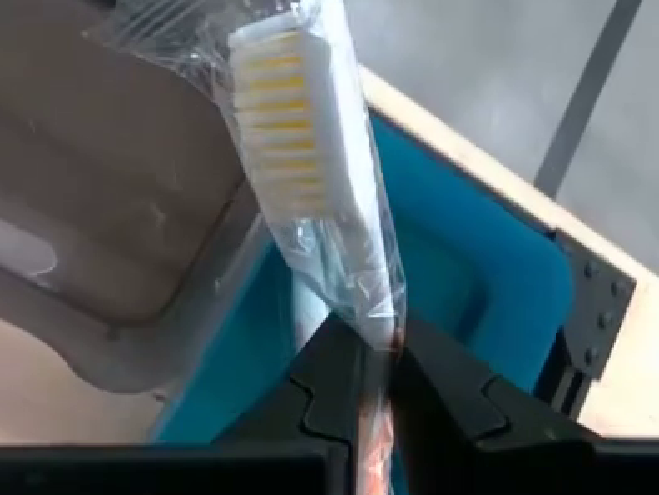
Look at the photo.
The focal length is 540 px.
range to the point at (163, 419): 22.9 centimeters
the point at (202, 299) range from camera: 24.3 centimeters
dist the point at (333, 142) to the point at (163, 419): 18.2 centimeters
depth diff the point at (633, 50) - the point at (341, 230): 104.0 centimeters
the point at (535, 159) distance from lens: 102.7 centimeters
depth reading for the point at (333, 142): 8.8 centimeters
